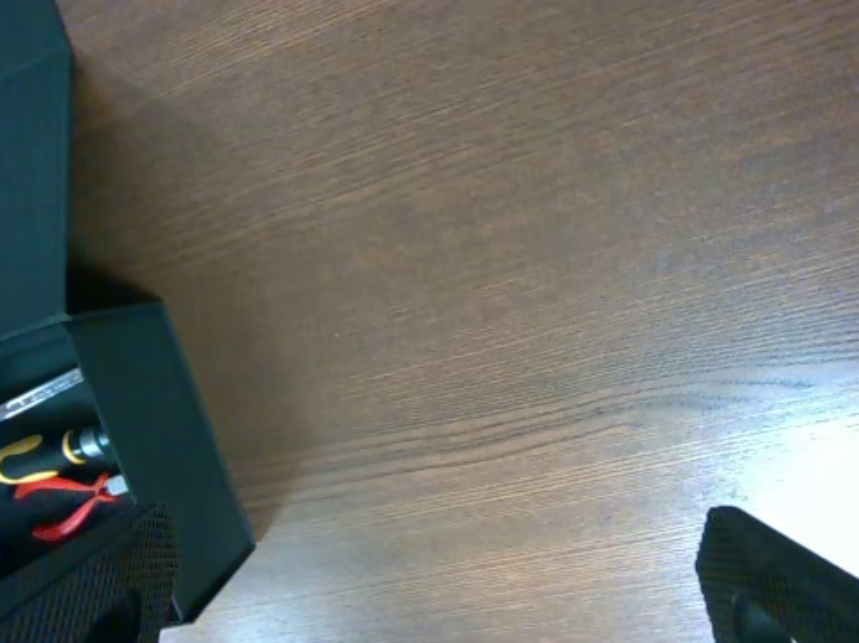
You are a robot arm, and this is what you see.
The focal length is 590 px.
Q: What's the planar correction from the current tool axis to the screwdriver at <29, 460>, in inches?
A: 10.7 in left / 6.8 in down
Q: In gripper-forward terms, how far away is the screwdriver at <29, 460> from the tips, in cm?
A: 23.7 cm
